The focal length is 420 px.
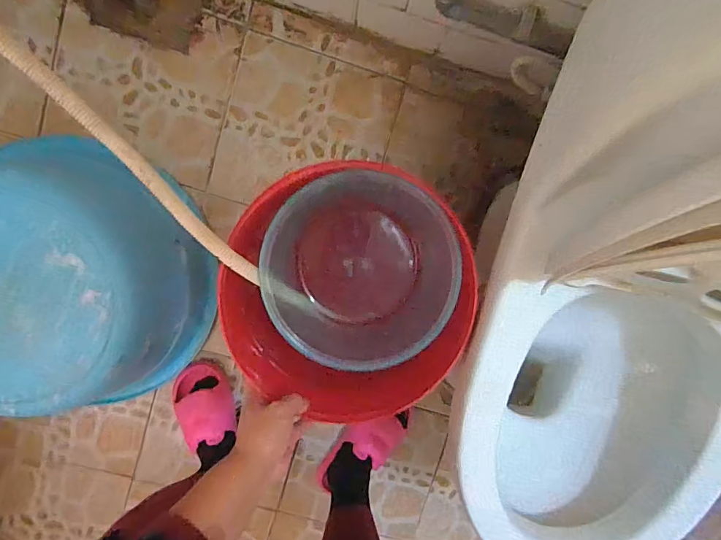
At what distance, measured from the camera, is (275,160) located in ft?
2.55

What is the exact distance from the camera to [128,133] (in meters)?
0.73

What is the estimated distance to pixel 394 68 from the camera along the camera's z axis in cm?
75.0

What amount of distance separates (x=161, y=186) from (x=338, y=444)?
0.65 m

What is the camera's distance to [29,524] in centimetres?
81.5

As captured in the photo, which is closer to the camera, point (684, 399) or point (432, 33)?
point (684, 399)

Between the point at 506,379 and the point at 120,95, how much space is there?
765mm

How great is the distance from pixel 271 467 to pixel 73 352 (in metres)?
0.37

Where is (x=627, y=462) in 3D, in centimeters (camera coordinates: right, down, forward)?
(36.7, 26.5, 58.0)

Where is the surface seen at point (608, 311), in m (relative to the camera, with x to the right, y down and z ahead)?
(0.370, 0.063, 0.630)

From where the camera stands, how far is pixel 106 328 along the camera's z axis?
603 millimetres

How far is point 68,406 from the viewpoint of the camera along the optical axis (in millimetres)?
622

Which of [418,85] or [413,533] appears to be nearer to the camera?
[418,85]

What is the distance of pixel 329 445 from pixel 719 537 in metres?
0.85

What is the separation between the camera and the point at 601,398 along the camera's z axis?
62.9 centimetres

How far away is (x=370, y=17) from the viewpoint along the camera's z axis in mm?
718

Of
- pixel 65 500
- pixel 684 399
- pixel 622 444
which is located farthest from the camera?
pixel 65 500

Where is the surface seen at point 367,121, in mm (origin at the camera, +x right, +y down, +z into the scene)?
(13, -273, 773)

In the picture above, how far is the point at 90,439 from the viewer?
2.681ft

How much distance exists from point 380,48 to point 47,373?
73.3 centimetres

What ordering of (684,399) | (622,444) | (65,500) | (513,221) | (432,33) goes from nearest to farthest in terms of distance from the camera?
(513,221) < (684,399) < (622,444) < (432,33) < (65,500)

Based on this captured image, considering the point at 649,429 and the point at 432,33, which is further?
the point at 432,33

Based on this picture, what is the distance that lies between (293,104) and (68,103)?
0.45 m
